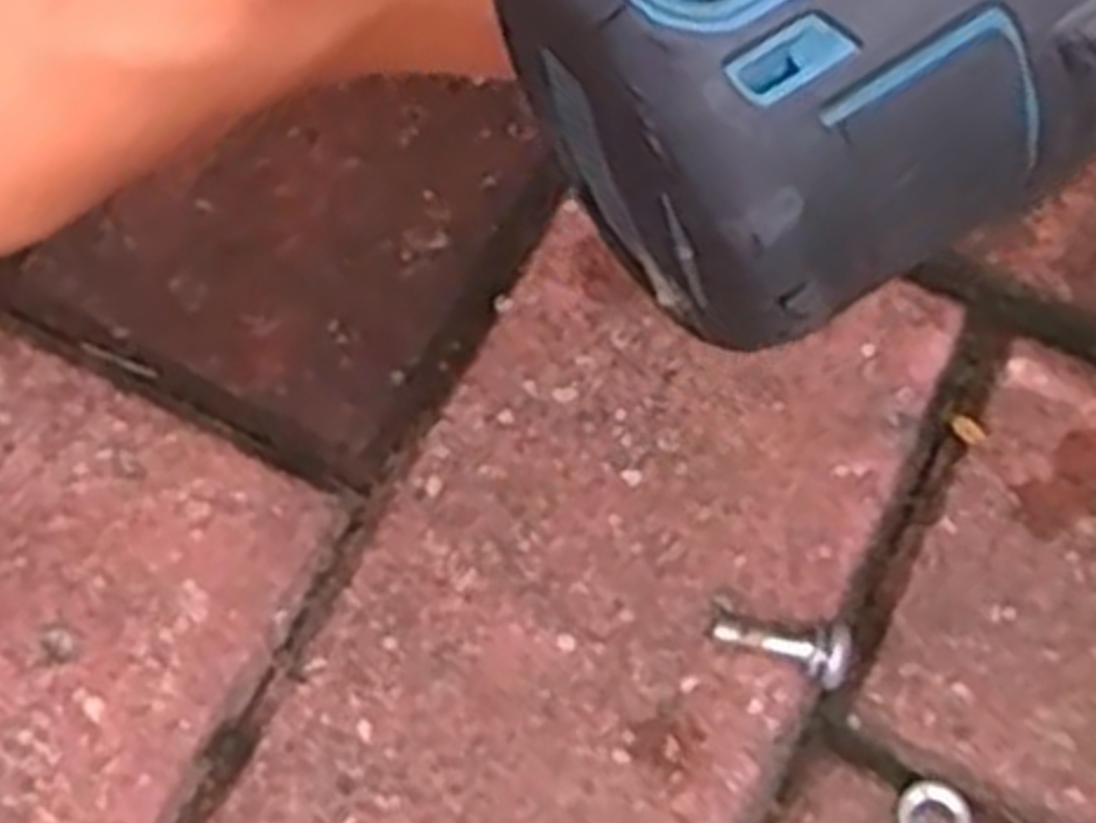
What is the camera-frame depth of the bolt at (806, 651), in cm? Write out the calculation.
Opposite edges: (716, 618), (846, 679)
Real size across the line of sight ~ 3.3 cm
Size in pixels = sqrt((846 - 716)**2 + (679 - 618)**2) = 144 px
Focal length ~ 1600 px
Depth = focal length * real size / size in pixels = 1600 * 3.3 / 144 = 36.7 cm
